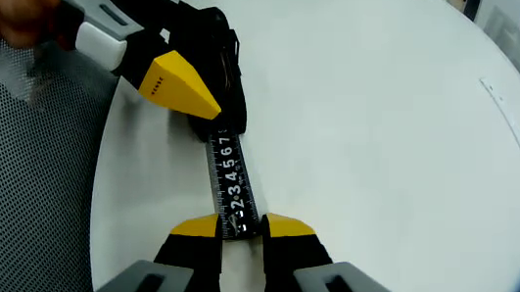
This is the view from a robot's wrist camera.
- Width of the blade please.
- 2.3 cm
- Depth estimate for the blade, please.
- 13.1 cm
